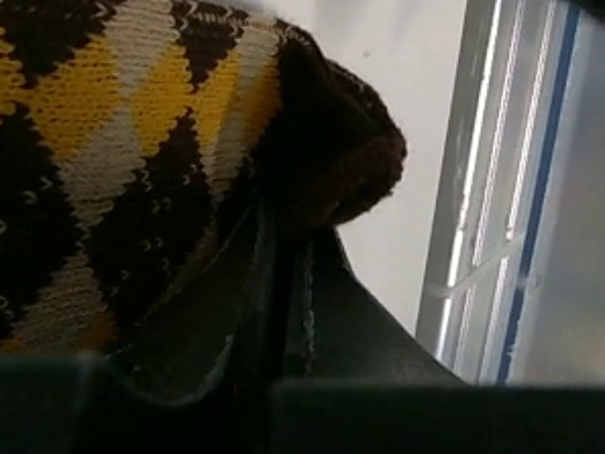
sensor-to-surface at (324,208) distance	5 inches
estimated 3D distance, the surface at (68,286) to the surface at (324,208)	2 inches
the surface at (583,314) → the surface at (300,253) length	14 inches
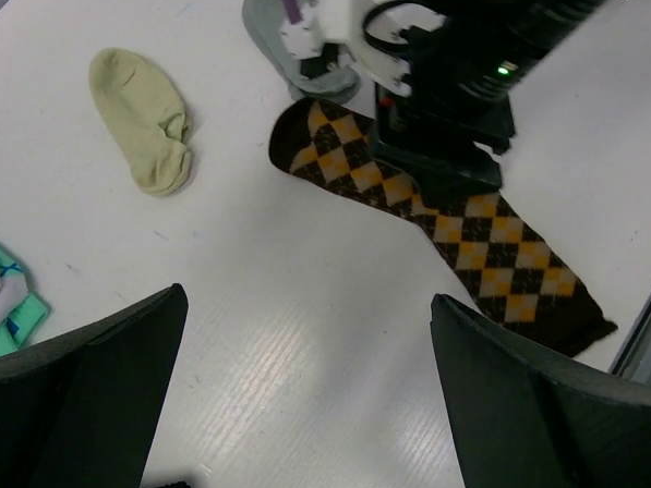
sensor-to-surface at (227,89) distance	17 inches
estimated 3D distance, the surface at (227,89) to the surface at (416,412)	14 inches
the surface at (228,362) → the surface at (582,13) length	13 inches
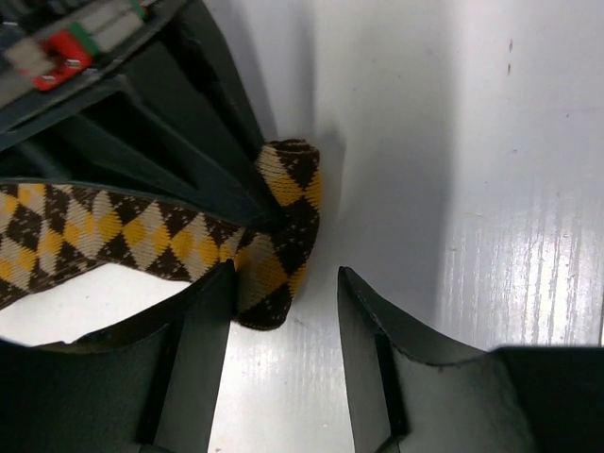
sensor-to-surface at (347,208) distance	6 inches
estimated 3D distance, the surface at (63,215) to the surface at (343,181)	7 inches
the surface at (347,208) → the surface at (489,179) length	2 inches
